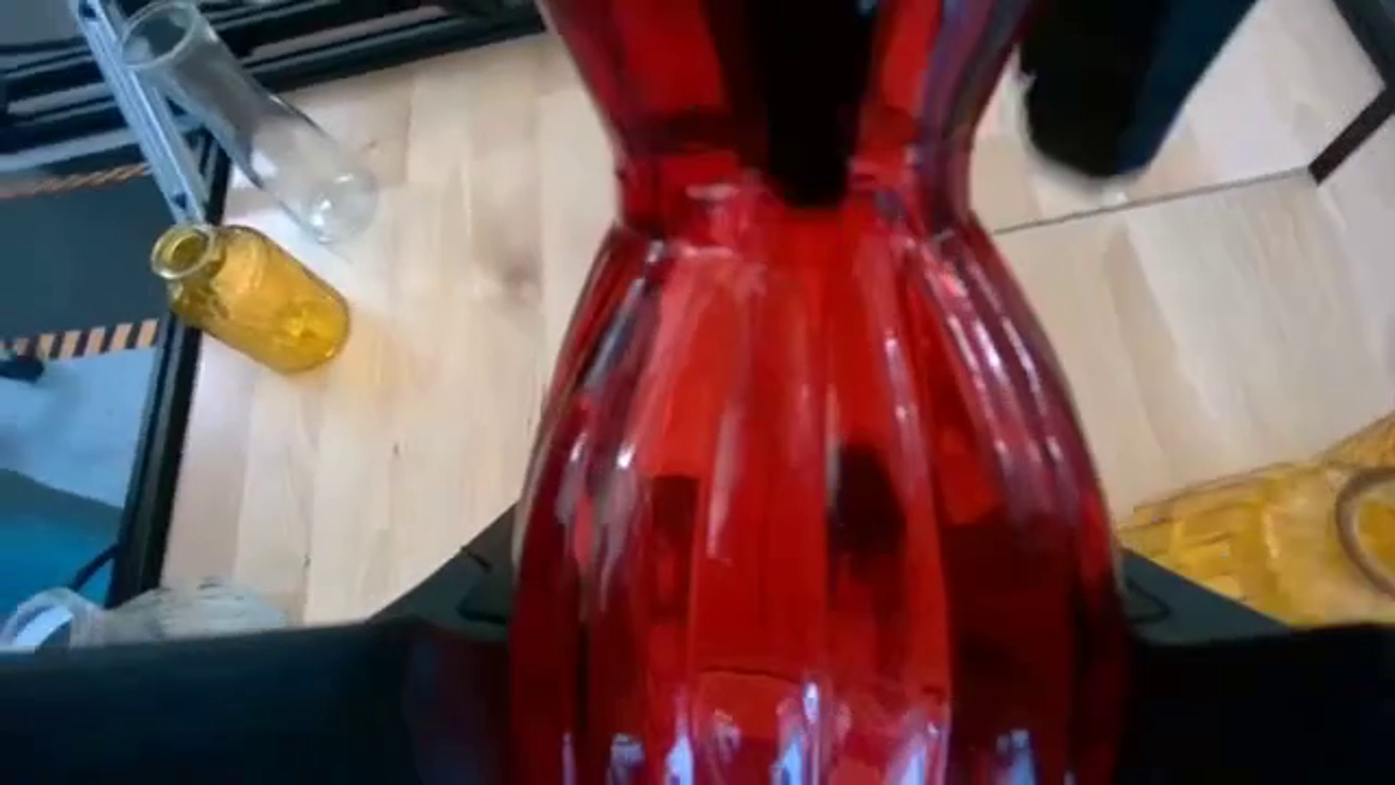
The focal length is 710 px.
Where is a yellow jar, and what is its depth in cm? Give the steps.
Pixel: (249, 295)
Opposite edges: (222, 339), (278, 245)
Apparent span = sqrt((278 - 222)^2 + (339 - 245)^2) = 109 px
Physical span: about 6.0 cm
Depth = focal length * physical span / apparent span = 710 * 6.0 / 109 = 39.1 cm
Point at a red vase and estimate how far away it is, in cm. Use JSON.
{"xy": [816, 600], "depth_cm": 6.3}
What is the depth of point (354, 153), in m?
0.501
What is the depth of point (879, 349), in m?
0.062
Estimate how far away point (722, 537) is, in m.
0.063
